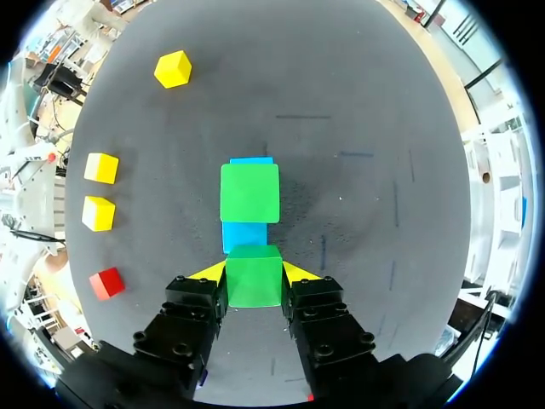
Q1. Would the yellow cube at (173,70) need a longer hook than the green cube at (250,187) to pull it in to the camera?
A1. Yes.

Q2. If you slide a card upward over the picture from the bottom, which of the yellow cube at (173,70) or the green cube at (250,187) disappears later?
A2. The yellow cube.

